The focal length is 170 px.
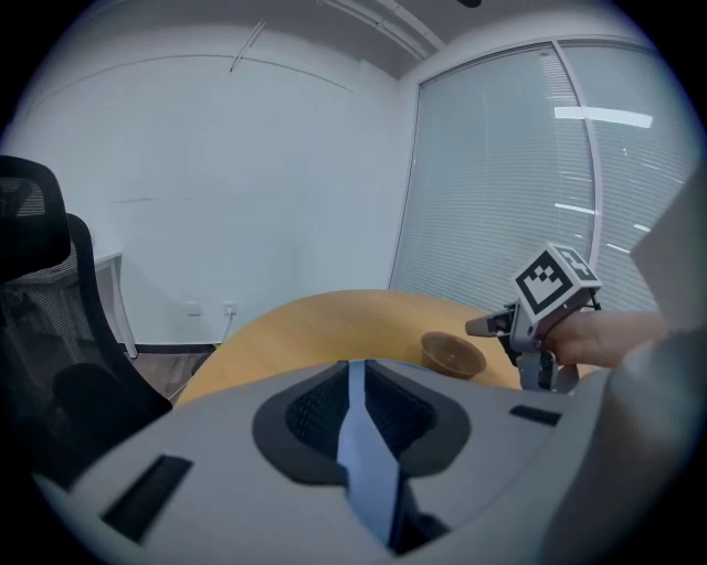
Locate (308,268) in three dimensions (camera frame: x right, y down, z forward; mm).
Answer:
(-294, -84, 1078)

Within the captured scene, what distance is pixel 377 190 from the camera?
1.082 metres

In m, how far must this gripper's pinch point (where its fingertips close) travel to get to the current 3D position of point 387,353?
0.200

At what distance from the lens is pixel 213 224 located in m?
0.749

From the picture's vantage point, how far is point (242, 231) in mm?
837

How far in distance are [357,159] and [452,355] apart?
3.936 ft

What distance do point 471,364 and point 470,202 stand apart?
0.812 meters

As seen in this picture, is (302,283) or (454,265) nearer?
(454,265)

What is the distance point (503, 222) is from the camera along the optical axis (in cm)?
56.7

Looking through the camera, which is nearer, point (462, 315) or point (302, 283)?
point (462, 315)

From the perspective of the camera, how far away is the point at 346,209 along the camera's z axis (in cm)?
104.8

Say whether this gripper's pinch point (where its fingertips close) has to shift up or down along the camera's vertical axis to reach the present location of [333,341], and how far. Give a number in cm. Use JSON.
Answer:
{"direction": "down", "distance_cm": 6.2}

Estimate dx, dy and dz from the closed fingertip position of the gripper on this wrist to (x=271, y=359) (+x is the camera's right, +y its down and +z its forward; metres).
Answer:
(-0.134, 0.067, 0.116)

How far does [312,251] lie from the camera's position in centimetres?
104.9

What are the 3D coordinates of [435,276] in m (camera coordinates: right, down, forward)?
(0.473, -0.028, 0.892)

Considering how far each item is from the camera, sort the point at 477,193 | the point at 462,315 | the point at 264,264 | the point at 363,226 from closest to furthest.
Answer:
the point at 462,315 < the point at 477,193 < the point at 264,264 < the point at 363,226

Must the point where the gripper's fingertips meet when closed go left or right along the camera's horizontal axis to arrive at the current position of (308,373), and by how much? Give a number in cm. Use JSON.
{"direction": "left", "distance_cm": 3.3}

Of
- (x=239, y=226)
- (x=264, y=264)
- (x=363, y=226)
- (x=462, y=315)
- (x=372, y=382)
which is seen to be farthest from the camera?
(x=363, y=226)

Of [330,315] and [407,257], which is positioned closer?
[330,315]

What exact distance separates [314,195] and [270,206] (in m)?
0.274

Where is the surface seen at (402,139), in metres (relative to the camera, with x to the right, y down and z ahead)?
(0.369, -1.059, 0.989)

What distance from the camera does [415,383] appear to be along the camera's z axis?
0.239 ft

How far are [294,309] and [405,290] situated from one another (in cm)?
84.6

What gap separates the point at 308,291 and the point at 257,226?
534mm

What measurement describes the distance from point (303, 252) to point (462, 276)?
0.930 metres

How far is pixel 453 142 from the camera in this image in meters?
0.702

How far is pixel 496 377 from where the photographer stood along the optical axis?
0.740ft
